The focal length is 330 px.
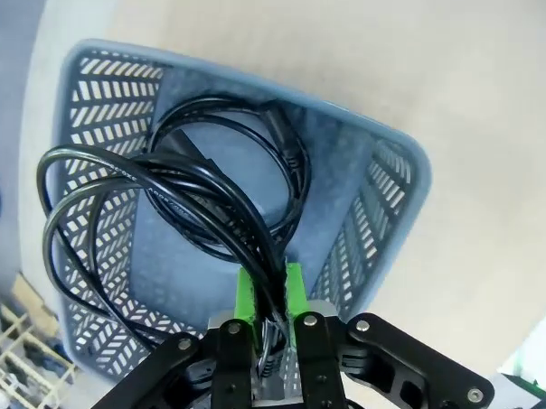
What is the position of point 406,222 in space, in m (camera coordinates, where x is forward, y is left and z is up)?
(0.160, -0.069, -0.009)

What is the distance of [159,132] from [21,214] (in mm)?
1882

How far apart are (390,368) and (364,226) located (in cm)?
14.0

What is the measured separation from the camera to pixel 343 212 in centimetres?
29.0

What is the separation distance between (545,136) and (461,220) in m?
0.123

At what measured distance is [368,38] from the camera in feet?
0.780

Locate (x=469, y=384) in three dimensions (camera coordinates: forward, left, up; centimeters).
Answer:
(7.1, -5.6, -5.1)

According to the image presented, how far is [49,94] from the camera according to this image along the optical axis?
1246 millimetres

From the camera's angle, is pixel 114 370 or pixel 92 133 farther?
pixel 114 370

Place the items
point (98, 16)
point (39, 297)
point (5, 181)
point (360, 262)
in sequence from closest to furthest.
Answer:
point (360, 262) → point (98, 16) → point (5, 181) → point (39, 297)

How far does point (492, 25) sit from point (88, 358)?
0.502 metres

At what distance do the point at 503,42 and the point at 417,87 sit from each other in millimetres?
99

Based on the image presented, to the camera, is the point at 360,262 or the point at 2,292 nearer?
the point at 360,262

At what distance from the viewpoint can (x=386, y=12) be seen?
0.227 metres

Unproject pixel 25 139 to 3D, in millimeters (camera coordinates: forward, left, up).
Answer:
(1362, 1308, 345)

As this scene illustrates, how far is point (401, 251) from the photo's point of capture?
0.297 meters

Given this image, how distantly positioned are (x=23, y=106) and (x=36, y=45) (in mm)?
325

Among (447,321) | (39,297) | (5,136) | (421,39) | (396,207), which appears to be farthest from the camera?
(39,297)

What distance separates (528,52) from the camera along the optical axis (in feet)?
0.682

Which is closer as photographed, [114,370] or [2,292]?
[114,370]

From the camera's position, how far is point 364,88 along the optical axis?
0.831 ft

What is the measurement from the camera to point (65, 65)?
16.0 centimetres

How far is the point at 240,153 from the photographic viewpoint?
290 mm
